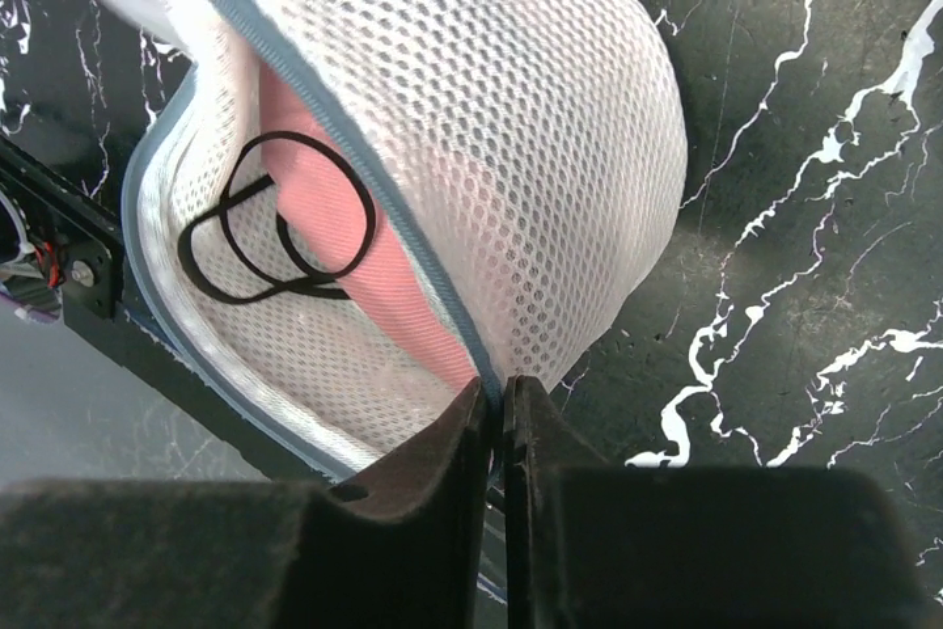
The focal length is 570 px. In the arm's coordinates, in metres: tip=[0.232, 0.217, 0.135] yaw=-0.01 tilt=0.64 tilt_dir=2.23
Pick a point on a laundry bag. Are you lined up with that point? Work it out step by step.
Laundry bag: pixel (404, 180)
Spot straight below the gripper: (620, 263)
Error right in the picture: about -0.012 m
Error up in the picture: about 0.055 m
Picture right, in the arm's axes = (cos(yaw), sin(yaw)) = (cos(-0.01), sin(-0.01)) = (1.000, -0.010)
Picture up, in the arm's axes = (-sin(yaw), cos(yaw)) = (0.010, 1.000)
Move = error right * picture right + error up * picture up = -0.012 * (1.000, -0.010) + 0.055 * (0.010, 1.000) = (-0.011, 0.055) m
Target = tip + move = (0.232, 0.217) + (-0.011, 0.055) = (0.221, 0.272) m
Distance to move = sqrt((-0.011)^2 + 0.055^2) = 0.056 m
Lined up (within 0.02 m)? 0.056 >= 0.02, so no
